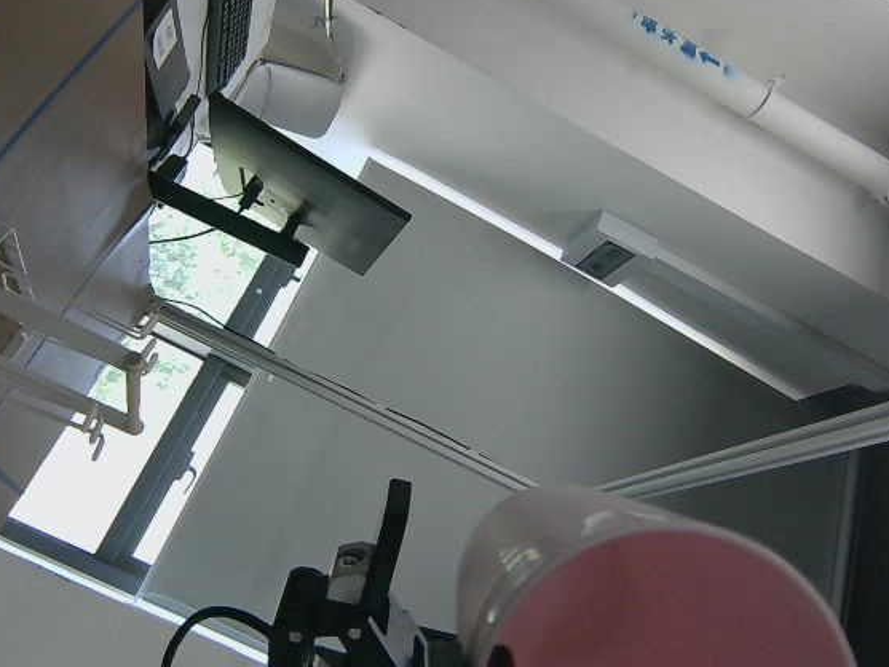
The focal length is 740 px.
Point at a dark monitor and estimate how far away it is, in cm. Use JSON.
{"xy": [342, 219], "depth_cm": 115.6}
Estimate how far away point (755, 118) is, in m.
2.47
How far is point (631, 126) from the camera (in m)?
2.40
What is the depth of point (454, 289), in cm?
285.4
